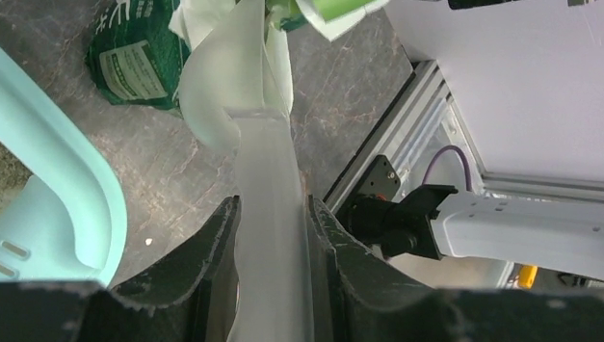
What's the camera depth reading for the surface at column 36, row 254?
~25.3 cm
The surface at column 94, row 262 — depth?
~26.4 cm
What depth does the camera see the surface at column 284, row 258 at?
~12.6 cm
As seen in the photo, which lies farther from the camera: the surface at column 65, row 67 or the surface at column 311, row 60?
the surface at column 311, row 60
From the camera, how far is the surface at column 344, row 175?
~59.3 cm
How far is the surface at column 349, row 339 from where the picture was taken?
~6.3 cm
